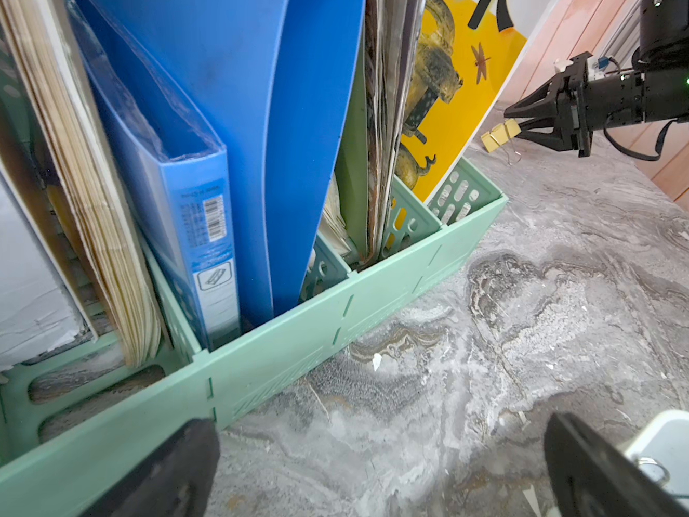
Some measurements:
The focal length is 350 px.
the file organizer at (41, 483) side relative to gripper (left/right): left
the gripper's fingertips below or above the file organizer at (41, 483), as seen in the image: above
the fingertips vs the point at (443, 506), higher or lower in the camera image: higher
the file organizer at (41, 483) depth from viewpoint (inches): 4.6
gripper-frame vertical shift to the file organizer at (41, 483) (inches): down: 1.4
